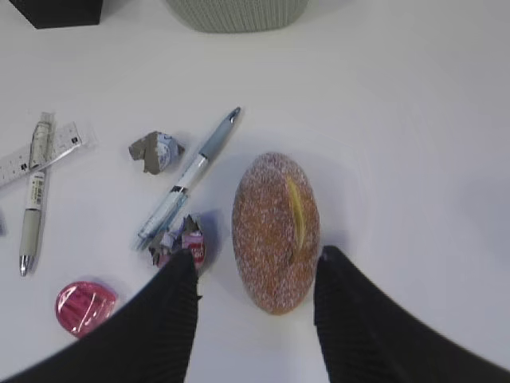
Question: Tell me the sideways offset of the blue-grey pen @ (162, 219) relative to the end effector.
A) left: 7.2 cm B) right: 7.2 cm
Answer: A) left: 7.2 cm

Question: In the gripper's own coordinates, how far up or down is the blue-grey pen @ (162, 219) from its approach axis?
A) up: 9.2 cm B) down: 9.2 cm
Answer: B) down: 9.2 cm

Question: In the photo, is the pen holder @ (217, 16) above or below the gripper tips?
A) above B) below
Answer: A) above

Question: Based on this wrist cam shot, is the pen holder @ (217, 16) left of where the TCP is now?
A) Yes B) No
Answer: A) Yes

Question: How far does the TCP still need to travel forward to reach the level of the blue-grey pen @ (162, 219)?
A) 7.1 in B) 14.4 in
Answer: A) 7.1 in

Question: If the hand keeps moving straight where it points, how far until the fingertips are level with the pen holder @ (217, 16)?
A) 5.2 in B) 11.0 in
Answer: B) 11.0 in

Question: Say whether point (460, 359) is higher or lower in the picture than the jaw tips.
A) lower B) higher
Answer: A) lower

